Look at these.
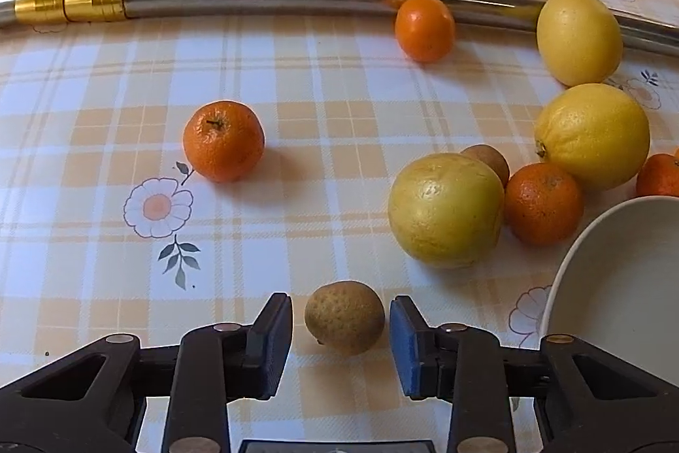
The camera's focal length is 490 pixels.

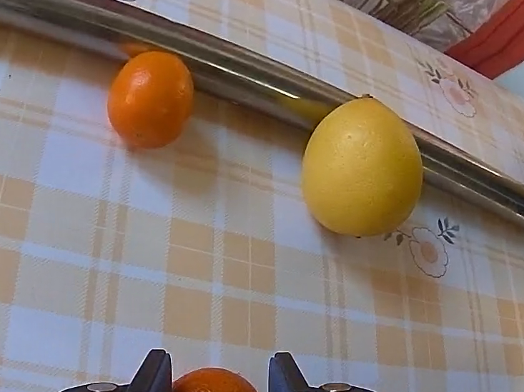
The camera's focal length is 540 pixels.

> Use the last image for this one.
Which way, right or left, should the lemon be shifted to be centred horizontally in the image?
Left
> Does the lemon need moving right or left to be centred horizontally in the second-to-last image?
Left
